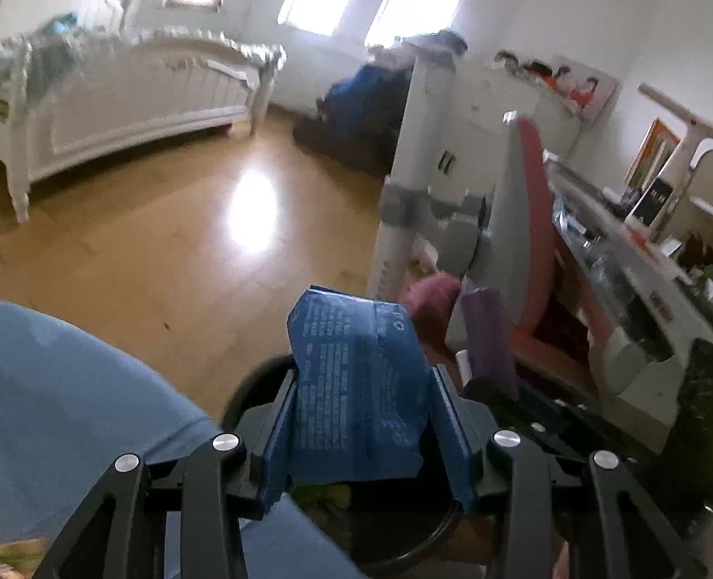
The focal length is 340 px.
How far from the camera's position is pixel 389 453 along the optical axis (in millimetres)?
99

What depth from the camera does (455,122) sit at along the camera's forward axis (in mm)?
2010

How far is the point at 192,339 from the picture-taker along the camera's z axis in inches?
34.25

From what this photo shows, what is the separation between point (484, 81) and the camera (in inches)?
69.89

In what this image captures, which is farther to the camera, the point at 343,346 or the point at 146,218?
the point at 146,218

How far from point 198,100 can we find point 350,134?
1.152 meters

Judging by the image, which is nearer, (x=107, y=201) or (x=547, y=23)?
(x=107, y=201)

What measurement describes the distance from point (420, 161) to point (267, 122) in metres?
2.749

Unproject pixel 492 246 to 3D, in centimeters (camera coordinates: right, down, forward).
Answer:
(19.6, -6.2, 46.5)

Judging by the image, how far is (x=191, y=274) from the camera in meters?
1.059

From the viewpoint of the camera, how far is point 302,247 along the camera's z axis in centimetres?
143.6

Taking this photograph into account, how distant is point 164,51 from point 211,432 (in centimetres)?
173.8

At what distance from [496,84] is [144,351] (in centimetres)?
222.7

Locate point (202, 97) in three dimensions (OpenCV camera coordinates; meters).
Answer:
(-0.914, -1.125, 1.631)

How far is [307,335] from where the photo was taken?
117mm

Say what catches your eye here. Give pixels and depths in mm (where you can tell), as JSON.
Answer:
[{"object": "black trash bin", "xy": [258, 383], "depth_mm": 341}, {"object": "wooden floor", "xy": [152, 244], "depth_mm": 1087}, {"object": "blue table", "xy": [58, 399]}, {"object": "blue printed packet", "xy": [355, 394], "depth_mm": 106}, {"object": "cluttered desk", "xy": [669, 277]}]

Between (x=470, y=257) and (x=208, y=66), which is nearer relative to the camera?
(x=470, y=257)

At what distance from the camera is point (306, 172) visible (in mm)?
2131
